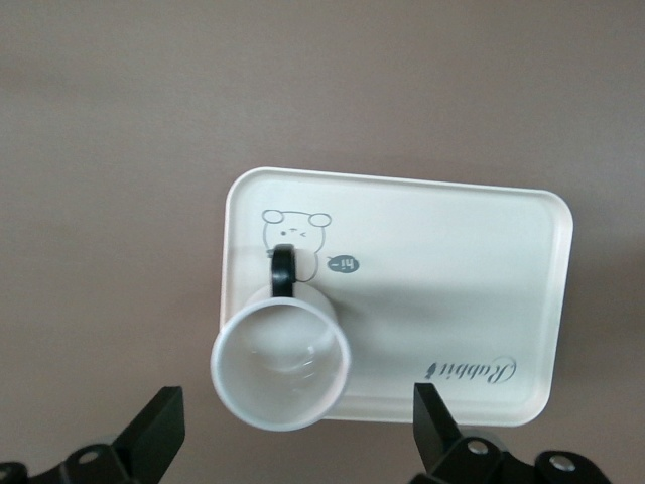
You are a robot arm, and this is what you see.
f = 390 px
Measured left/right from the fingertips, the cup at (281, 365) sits 0.030 metres left.
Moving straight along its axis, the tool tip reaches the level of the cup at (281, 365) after 0.185 metres.
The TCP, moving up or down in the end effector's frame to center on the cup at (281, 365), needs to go 0.062 metres down.
